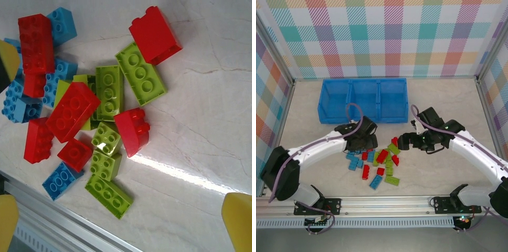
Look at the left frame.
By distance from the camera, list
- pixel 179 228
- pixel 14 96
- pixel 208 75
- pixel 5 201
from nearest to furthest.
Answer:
pixel 5 201 < pixel 208 75 < pixel 179 228 < pixel 14 96

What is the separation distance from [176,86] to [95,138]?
4.29 inches

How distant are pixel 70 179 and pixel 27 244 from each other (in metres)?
0.217

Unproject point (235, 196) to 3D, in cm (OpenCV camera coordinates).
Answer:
(4.5, 2.9, 8.7)

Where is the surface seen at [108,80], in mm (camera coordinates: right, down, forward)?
(-21, -53, 240)

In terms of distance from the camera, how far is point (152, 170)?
0.808ft

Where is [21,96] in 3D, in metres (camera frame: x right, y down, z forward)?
(-0.153, -0.043, 0.292)

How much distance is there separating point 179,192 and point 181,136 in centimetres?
6.6

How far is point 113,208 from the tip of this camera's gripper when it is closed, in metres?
0.193

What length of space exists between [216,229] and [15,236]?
1.251 feet

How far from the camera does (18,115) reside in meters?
0.286

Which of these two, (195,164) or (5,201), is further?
(195,164)

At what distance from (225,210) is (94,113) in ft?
0.602

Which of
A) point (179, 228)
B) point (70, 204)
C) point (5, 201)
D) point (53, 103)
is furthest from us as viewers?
point (70, 204)

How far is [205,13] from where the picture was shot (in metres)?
0.195

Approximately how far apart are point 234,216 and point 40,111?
0.289 m

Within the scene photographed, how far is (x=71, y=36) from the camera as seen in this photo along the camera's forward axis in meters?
0.256

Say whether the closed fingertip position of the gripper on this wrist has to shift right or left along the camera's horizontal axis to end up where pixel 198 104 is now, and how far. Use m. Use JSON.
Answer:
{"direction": "right", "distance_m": 0.076}

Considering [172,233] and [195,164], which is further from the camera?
[172,233]

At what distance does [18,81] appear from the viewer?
298 mm

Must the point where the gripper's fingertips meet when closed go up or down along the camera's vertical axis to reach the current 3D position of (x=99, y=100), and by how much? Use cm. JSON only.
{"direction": "up", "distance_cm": 6.2}

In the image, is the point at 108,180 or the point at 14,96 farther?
the point at 14,96

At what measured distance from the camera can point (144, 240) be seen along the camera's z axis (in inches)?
10.58

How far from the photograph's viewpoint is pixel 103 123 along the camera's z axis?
241 millimetres

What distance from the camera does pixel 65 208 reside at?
0.325 metres

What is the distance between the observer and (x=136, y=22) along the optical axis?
0.632ft

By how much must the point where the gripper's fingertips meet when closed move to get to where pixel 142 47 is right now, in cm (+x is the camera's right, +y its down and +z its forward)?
(1.9, -10.9, 10.2)
